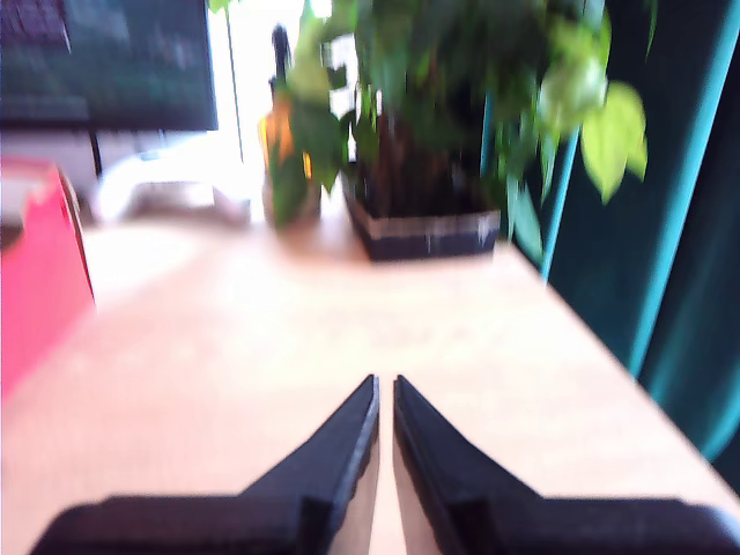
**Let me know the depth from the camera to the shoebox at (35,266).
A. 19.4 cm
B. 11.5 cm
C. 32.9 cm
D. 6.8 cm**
C.

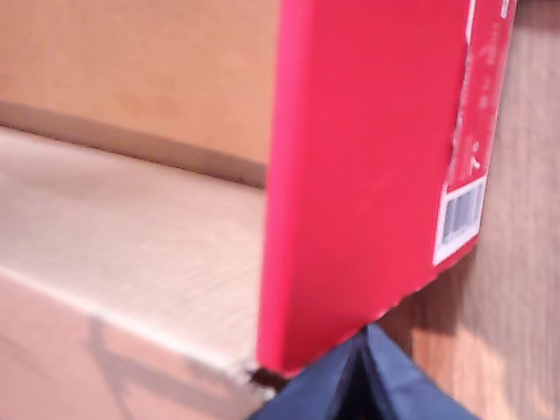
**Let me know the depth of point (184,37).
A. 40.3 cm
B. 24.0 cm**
B.

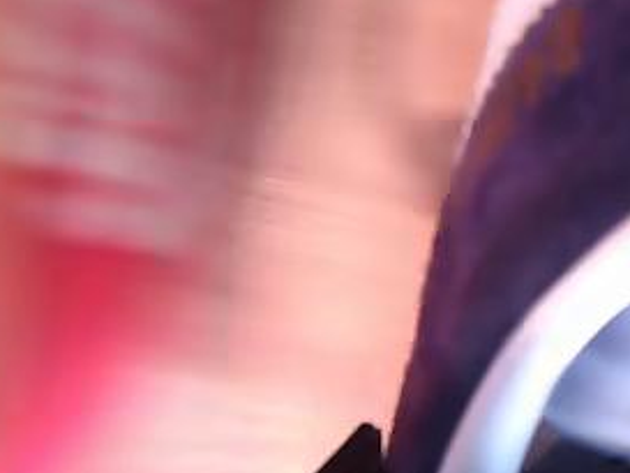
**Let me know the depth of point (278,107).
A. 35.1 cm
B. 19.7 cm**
B.

